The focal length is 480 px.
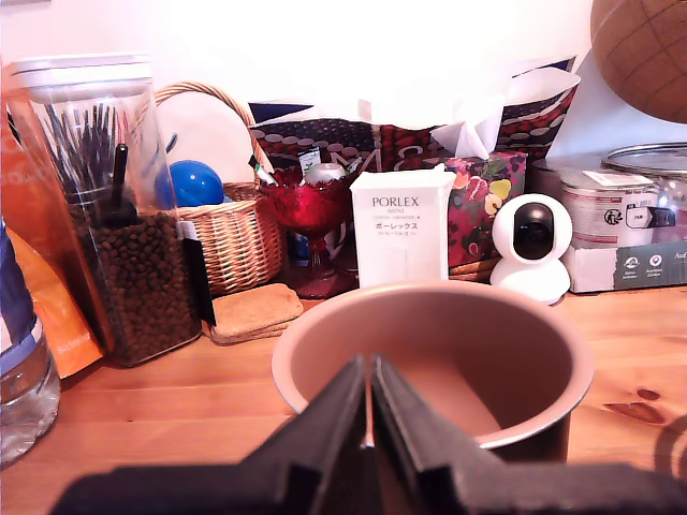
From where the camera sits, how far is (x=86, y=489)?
2.19 inches

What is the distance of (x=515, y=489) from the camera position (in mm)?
53

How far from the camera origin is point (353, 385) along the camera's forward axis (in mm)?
110

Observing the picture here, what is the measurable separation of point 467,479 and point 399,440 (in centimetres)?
3.3

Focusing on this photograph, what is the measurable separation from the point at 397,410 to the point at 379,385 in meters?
0.013

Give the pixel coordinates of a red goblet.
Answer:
[310,210]

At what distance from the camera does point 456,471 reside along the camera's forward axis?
56 mm

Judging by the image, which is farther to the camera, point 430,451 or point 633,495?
point 430,451

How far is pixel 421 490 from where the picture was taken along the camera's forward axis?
0.233ft

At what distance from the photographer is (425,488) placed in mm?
68

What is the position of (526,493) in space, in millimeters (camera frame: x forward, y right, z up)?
(53, 19, -26)

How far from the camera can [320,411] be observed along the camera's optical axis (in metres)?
0.097

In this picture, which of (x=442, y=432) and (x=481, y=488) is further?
(x=442, y=432)

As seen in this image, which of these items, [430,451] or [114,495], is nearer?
[114,495]

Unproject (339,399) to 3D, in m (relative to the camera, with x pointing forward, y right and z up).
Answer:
(0.103, -0.002, -0.030)

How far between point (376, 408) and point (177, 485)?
2.33 inches

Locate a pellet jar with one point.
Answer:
(106, 215)

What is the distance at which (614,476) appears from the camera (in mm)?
54

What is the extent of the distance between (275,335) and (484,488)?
392 mm
